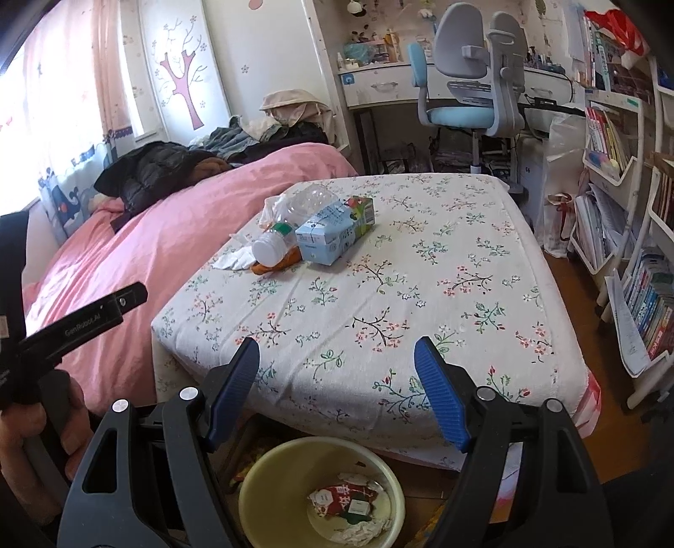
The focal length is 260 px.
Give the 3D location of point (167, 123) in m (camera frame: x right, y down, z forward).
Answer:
(-1.203, -1.072, 1.330)

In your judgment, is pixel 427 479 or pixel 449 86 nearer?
pixel 427 479

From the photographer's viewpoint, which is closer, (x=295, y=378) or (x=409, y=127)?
(x=295, y=378)

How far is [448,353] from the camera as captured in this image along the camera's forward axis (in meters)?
0.186

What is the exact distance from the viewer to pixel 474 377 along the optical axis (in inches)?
6.32

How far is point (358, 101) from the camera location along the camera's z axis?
108.1 centimetres

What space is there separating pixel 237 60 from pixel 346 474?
5.912 ft

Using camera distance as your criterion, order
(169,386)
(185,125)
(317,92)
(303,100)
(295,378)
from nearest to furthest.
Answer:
(295,378), (169,386), (303,100), (317,92), (185,125)

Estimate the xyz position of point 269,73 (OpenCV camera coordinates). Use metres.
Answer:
(-0.347, -1.056, 1.039)

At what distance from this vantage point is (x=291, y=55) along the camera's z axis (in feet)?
3.096

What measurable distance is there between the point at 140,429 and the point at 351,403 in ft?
0.534

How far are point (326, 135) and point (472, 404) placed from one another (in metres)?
1.253

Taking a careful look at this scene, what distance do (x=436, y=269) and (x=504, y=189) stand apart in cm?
29.0

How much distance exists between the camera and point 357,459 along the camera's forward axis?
1.054 feet

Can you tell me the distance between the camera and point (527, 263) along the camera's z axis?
238 mm

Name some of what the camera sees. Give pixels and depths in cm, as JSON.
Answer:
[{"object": "bin", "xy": [261, 476], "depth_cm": 27.9}, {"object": "plastic bottle", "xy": [287, 227], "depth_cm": 32.1}]

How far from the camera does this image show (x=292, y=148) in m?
0.816

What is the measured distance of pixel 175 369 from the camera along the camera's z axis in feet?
1.028
